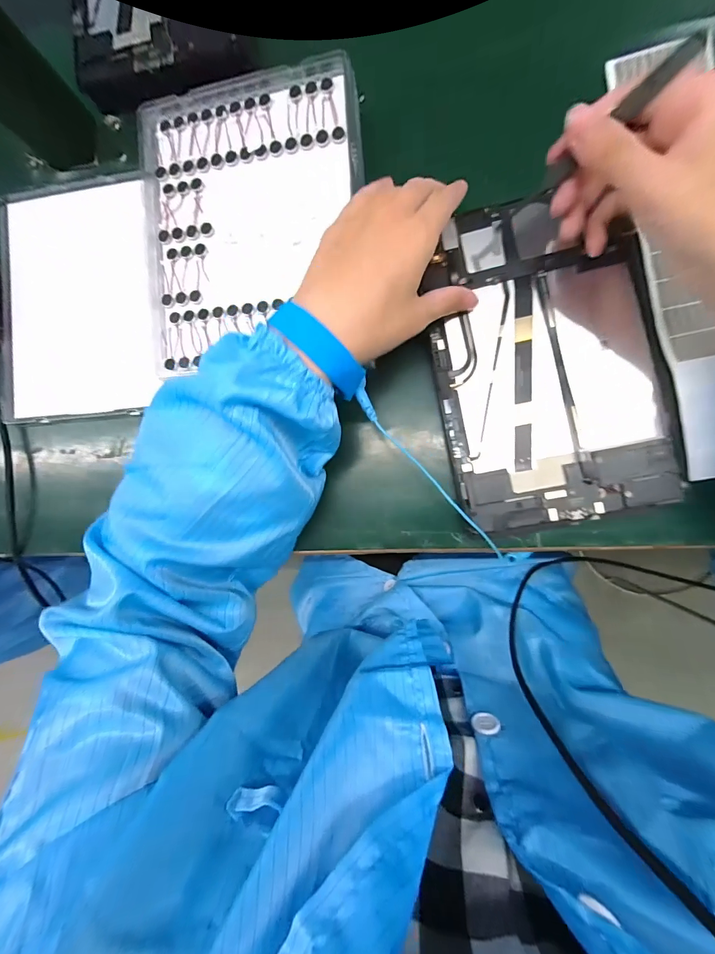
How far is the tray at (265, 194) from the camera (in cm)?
27.9
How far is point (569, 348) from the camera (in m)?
0.258
